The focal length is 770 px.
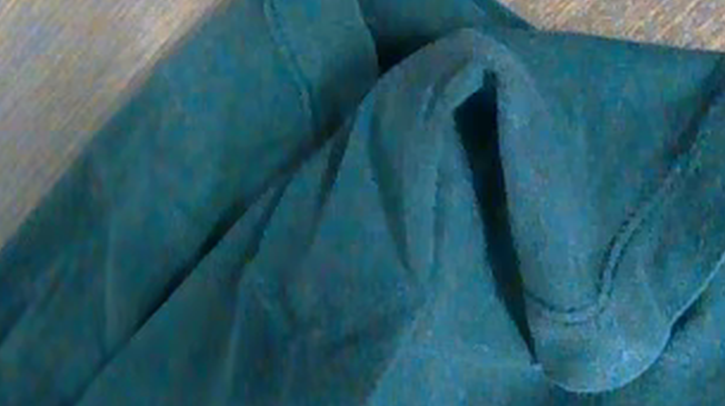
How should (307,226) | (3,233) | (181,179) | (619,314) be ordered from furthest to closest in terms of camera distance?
(3,233)
(181,179)
(307,226)
(619,314)

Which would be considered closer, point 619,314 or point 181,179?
point 619,314

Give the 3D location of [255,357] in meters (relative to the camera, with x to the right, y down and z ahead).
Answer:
(-0.030, 0.044, 0.219)

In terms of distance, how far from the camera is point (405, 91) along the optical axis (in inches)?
7.92

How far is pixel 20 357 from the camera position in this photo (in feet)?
0.856

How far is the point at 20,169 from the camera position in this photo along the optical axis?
0.273 meters

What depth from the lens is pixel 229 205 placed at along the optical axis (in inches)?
9.28

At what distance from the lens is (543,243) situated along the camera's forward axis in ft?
0.614

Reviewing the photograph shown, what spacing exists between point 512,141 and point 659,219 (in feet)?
0.135

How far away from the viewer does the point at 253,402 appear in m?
0.218

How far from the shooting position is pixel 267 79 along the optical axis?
23.1cm

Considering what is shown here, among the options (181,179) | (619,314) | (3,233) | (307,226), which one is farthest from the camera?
(3,233)

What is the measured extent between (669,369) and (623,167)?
0.052 meters

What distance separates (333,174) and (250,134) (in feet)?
0.112

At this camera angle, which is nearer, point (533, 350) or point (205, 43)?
point (533, 350)

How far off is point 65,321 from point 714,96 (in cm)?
20.7

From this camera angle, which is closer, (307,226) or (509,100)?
(509,100)

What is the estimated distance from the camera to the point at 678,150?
0.189 metres

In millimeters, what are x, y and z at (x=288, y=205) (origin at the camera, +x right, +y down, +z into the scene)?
(-20, 1, 218)

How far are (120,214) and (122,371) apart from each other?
0.162 feet

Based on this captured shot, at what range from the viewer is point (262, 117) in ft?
0.757

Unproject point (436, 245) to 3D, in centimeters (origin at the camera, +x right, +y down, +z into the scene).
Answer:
(1.9, 1.1, 20.0)

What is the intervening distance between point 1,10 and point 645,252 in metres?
0.230
